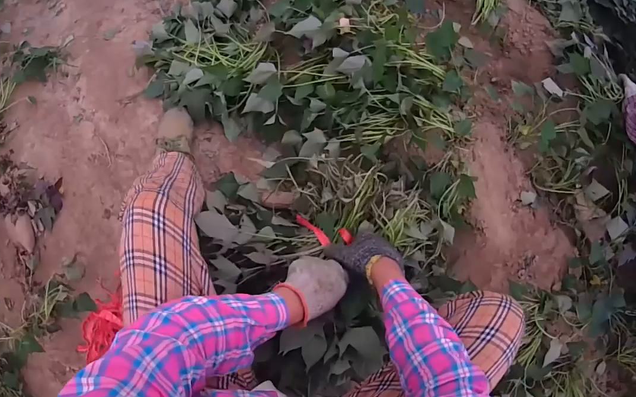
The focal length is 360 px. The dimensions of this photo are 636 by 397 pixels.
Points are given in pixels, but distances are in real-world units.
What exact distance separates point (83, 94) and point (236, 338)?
86.5 centimetres

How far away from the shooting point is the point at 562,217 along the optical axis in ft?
2.626

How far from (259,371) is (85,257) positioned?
1.536ft

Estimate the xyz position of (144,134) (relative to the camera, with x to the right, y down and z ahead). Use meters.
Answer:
(-0.432, -0.156, 0.821)

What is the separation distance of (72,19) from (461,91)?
3.956ft

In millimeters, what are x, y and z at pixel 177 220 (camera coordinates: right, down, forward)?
(-167, 28, 413)

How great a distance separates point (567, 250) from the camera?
0.747 meters

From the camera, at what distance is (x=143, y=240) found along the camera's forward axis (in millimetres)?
384

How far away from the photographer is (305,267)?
0.525m

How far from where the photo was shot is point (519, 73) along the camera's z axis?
0.935m

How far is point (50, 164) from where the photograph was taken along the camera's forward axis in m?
0.741

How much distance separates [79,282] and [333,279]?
1.892ft

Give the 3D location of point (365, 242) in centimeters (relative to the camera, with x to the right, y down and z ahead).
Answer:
(7.3, 6.8, 55.4)

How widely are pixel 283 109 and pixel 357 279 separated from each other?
1.700ft

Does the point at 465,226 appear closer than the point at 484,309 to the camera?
No

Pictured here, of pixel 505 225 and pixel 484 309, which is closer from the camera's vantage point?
pixel 484 309

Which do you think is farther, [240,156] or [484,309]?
[240,156]

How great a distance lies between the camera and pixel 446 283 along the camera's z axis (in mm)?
789

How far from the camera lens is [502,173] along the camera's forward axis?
0.779 m

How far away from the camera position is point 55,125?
2.620 feet

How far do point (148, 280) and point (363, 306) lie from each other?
13.74 inches
